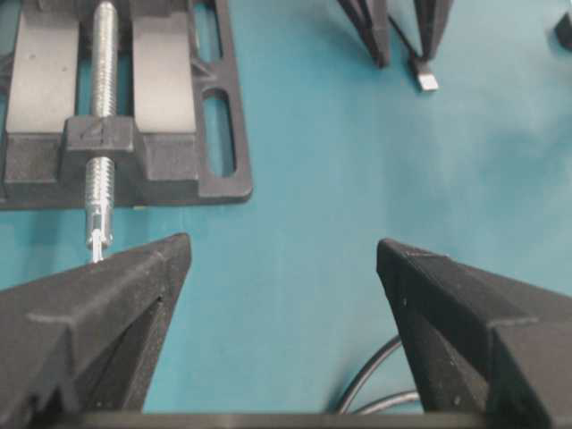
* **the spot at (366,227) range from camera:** 0.340m.
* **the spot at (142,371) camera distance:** 0.131m.
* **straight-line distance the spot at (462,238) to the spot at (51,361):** 0.300m.
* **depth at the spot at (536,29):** 0.477m.
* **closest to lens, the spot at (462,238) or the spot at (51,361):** The spot at (51,361).
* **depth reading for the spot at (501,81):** 0.433m.
